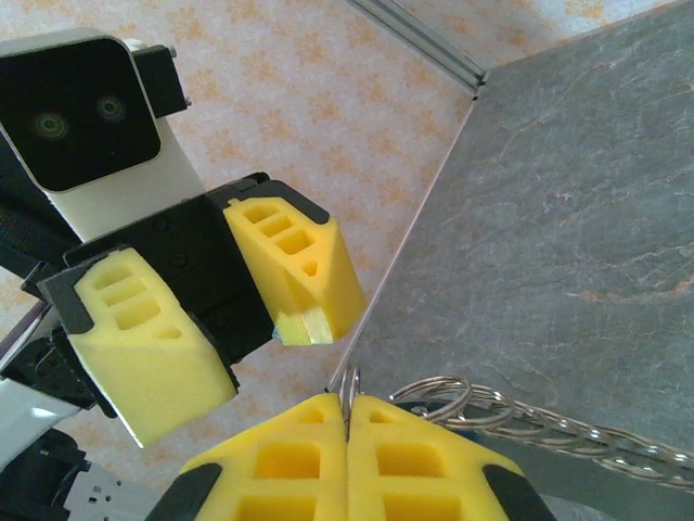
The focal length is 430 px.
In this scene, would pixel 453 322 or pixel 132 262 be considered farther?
pixel 453 322

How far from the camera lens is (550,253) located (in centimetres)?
44.2

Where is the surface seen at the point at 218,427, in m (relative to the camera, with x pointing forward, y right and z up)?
(0.819, -0.258, -0.330)

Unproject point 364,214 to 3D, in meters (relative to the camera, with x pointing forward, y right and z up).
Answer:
(0.806, 0.026, 0.081)

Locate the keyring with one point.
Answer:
(433, 391)

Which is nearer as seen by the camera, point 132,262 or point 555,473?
point 132,262

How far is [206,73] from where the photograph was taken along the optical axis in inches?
26.57

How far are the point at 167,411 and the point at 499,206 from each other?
0.511 metres

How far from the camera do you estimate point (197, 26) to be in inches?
25.84

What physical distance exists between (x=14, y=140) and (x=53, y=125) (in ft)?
0.037

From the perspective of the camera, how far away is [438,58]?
0.755 metres

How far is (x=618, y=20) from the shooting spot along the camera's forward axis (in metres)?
0.496

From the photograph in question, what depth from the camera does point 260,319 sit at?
0.175m

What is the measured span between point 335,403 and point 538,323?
1.260 ft

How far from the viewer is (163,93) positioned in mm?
153

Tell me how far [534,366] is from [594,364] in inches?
2.38

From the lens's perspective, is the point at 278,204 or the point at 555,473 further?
the point at 555,473

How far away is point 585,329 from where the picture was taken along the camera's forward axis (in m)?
0.372
